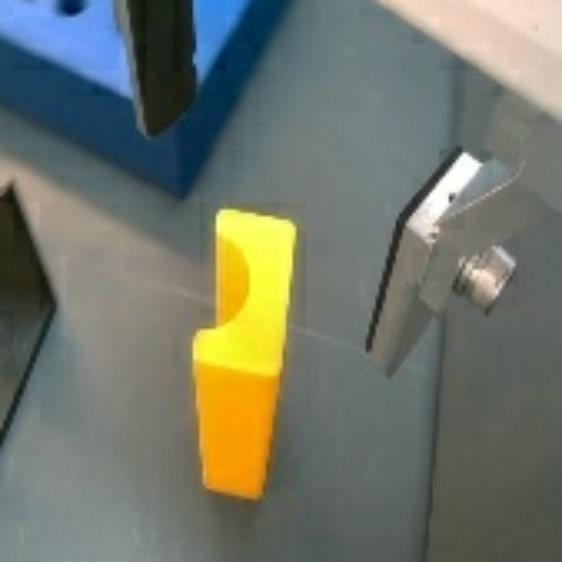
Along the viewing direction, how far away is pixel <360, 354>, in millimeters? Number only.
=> 284
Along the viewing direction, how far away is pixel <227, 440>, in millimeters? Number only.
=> 202
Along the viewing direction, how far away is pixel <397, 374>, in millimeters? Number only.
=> 281
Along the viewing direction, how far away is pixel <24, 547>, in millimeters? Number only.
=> 225
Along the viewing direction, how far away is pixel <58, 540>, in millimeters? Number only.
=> 228
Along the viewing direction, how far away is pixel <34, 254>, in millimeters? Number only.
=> 247
